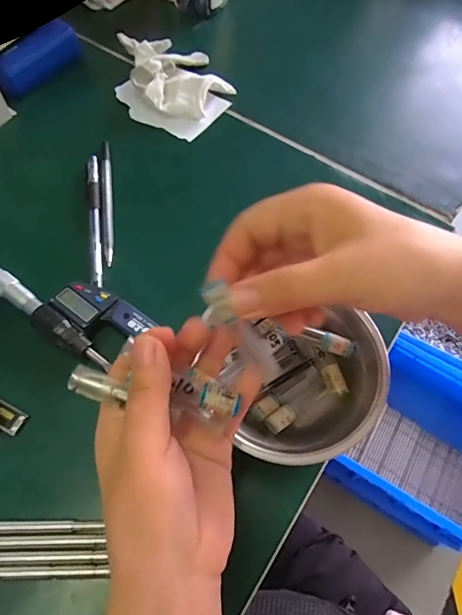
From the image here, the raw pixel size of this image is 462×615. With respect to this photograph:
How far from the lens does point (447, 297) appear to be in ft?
0.658

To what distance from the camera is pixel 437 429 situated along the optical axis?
97.2 centimetres

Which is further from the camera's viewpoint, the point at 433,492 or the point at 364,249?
the point at 433,492

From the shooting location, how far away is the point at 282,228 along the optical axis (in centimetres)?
20.7

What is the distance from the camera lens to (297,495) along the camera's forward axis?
0.294 meters

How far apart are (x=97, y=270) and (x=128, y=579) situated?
242 mm

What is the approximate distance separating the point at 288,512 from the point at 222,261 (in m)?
0.186

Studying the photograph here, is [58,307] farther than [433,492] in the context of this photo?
No

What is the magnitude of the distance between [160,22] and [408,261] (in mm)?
516

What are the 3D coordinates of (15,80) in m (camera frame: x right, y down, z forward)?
(-0.220, -0.233, 0.435)

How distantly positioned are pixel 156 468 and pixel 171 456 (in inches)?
0.42

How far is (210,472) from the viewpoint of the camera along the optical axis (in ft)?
0.713

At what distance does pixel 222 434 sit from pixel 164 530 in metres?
0.066

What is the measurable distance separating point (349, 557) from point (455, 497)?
0.464 meters

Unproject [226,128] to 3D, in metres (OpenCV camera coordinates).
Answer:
(-0.004, -0.188, 0.446)

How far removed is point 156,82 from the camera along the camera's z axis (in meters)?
0.427

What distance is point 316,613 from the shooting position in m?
0.360

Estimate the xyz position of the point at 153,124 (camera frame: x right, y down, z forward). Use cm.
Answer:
(-7.9, -18.9, 43.7)

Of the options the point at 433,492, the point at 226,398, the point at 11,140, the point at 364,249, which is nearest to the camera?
the point at 364,249

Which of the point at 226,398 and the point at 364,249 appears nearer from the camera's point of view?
the point at 364,249

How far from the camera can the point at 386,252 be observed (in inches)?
7.43

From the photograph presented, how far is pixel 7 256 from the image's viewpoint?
360 mm

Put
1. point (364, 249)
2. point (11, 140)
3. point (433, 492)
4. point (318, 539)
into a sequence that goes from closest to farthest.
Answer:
point (364, 249) → point (11, 140) → point (318, 539) → point (433, 492)
